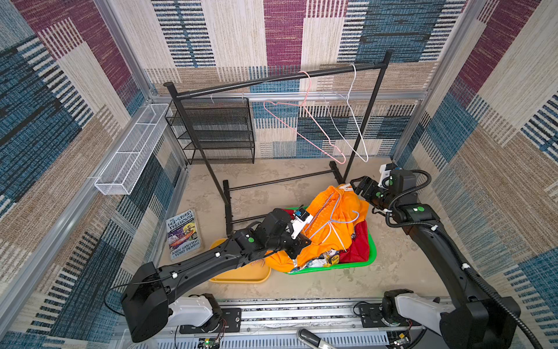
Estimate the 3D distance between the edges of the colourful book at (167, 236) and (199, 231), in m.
0.14
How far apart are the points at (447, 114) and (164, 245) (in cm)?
127.6
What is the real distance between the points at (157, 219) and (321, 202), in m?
0.73
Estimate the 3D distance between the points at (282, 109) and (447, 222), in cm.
84.8
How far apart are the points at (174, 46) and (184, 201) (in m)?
0.66
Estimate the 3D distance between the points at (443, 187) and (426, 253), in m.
0.54
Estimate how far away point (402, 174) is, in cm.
58.9
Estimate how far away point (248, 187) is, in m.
1.11
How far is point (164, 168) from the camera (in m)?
1.07
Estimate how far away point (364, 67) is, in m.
0.67
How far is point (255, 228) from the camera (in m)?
0.61
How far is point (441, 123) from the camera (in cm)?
90.5
